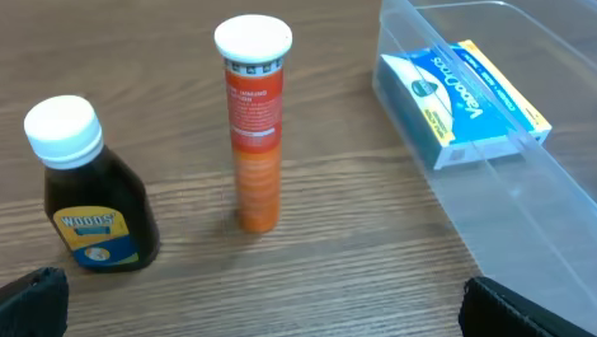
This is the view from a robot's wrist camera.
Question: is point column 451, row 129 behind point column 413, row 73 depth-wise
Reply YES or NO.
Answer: NO

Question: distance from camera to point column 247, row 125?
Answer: 20 cm

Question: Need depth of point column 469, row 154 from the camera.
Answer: 24 cm

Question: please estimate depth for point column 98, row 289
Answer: 24 cm

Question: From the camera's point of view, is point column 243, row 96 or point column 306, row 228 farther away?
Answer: Point column 306, row 228

